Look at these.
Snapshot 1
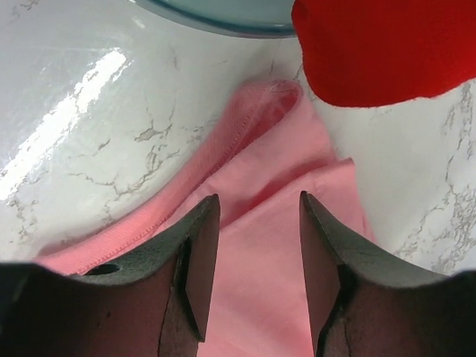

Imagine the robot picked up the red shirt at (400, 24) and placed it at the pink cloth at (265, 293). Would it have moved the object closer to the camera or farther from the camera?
Farther.
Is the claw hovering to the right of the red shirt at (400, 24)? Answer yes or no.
No.
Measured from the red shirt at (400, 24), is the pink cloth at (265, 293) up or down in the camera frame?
Down.
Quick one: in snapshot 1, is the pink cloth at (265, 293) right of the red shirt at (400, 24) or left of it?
Left.
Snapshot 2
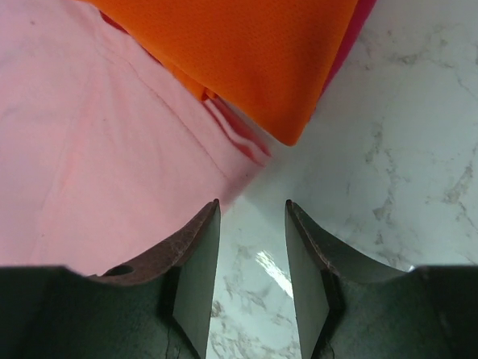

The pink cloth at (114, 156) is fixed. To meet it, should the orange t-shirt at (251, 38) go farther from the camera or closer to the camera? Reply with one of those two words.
Farther.
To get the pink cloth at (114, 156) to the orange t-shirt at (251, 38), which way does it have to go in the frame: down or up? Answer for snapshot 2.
Up.
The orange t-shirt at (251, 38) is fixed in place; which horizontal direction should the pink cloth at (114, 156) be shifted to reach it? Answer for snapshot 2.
Right.
